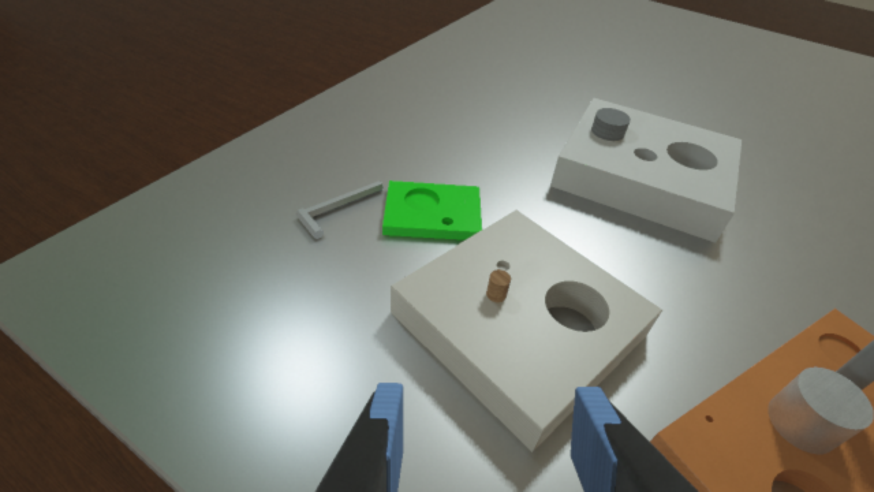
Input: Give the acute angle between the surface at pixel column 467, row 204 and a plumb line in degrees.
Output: 90
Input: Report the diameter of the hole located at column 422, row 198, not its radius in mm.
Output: 32
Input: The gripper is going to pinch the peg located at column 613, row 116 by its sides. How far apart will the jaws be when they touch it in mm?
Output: 34
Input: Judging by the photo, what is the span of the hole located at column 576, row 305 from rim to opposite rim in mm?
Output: 45
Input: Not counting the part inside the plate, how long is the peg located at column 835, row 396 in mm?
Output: 33
